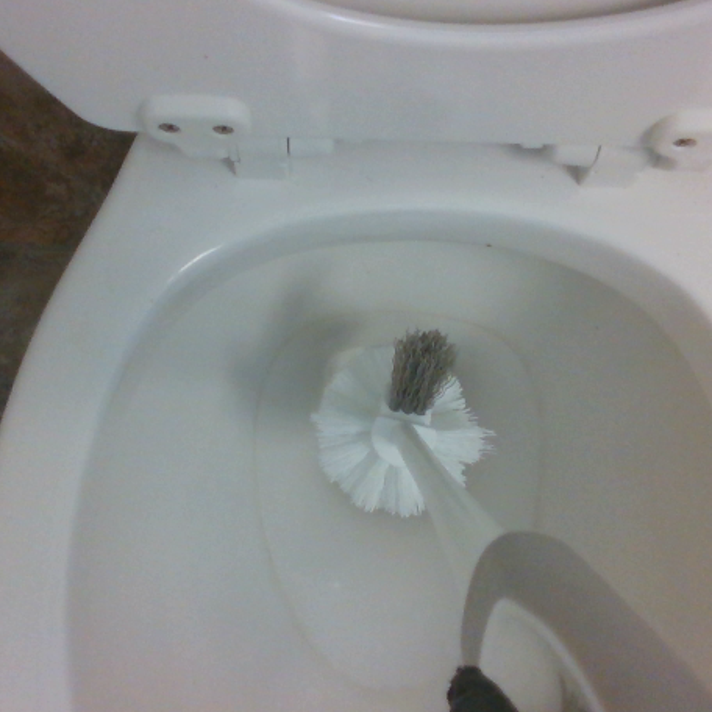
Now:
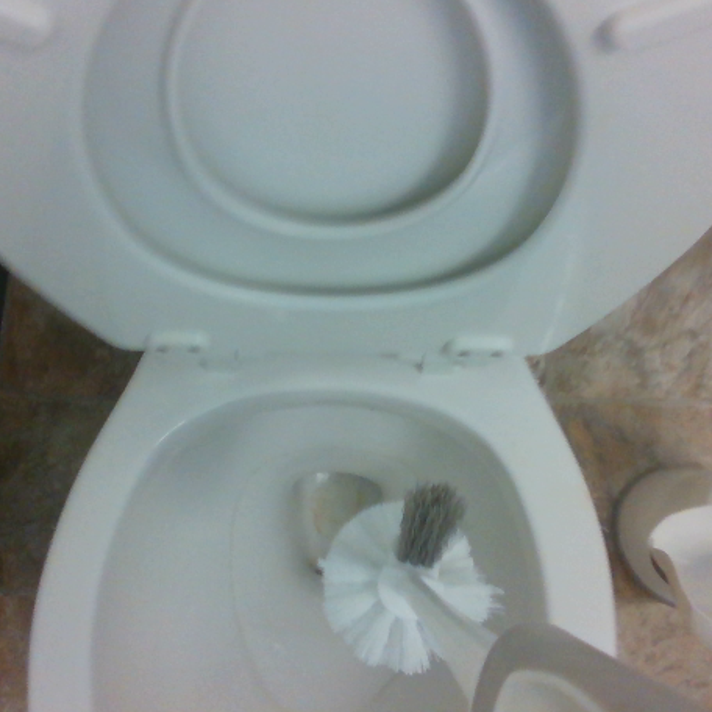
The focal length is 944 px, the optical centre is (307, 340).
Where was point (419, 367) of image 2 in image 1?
[584, 174]
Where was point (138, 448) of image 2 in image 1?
[128, 298]
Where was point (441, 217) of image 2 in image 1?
out of view
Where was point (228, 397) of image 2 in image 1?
[272, 219]
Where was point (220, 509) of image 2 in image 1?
[238, 394]
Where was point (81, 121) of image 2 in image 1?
out of view
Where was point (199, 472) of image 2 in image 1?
[211, 340]
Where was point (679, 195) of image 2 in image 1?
out of view
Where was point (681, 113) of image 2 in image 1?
out of view
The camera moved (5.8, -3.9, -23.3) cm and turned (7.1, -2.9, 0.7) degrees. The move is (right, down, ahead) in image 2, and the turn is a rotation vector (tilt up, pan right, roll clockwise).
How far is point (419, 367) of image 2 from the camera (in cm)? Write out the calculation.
Match in image 1: (584, 174)
Lens distortion: small
Without the rotation = (584, 174) rotated by (-7.1, 2.9, -0.7) degrees = (631, 287)
Disparity in x = 631 - 419 = 212 px
Pixels from centre = 631 - 307 = 324 px
Depth = (focal length * move right - pixels from centre * move ahead) / disparity = (944 * 5.8 - 324 * (-23.3)) / 212 = (5475.2 - (-7549.2)) / 212 = 13024.4 / 212 = 61.4 cm
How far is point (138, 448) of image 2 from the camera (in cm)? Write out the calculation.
Match in image 1: (128, 298)
Lens distortion: small
Without the rotation = (128, 298) rotated by (-7.1, 2.9, -0.7) degrees = (177, 417)
Disparity in x = 177 - 138 = 39 px
Pixels from centre = 177 - 307 = -130 px
Depth = (focal length * move right - pixels from centre * move ahead) / disparity = (944 * 5.8 - (-130) * (-23.3)) / 39 = (5475.2 - 3029) / 39 = 2446.2 / 39 = 62.7 cm
